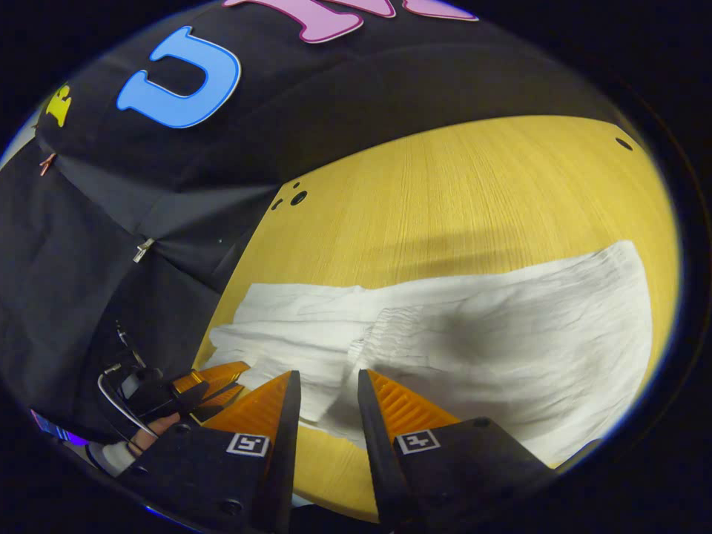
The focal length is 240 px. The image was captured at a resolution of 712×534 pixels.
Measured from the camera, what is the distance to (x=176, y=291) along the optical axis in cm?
69.7

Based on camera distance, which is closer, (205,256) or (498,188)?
(498,188)

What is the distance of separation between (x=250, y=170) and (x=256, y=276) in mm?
322

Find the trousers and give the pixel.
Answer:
[486,334]

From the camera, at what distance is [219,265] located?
30.26 inches

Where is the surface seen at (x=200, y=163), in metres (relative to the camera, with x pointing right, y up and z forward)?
(-0.385, 0.309, 0.457)

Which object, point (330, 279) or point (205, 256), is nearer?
point (330, 279)

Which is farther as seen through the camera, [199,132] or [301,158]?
[301,158]

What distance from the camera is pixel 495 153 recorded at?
298mm

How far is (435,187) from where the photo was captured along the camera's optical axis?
0.33 meters

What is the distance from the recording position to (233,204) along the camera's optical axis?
64.0 centimetres

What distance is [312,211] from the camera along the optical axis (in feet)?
1.62

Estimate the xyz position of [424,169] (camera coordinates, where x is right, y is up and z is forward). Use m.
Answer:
(0.124, 0.191, 0.370)

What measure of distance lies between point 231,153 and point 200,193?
226 millimetres

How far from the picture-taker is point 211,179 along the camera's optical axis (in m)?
0.53

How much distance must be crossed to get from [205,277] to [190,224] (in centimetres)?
24.3

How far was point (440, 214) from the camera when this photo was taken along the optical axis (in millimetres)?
298
